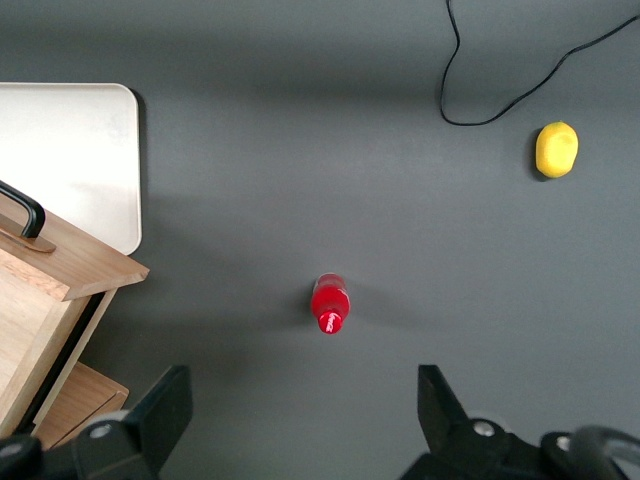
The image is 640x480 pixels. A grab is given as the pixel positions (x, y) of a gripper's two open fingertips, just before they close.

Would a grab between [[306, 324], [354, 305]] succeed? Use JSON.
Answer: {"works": true}

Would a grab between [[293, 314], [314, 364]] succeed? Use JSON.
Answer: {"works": false, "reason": "misses"}

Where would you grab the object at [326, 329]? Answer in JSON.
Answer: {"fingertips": [[301, 327], [356, 297]]}

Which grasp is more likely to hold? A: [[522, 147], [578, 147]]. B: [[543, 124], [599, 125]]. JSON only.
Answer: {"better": "A", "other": "slips"}

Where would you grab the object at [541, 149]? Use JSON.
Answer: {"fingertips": [[552, 121], [553, 180]]}

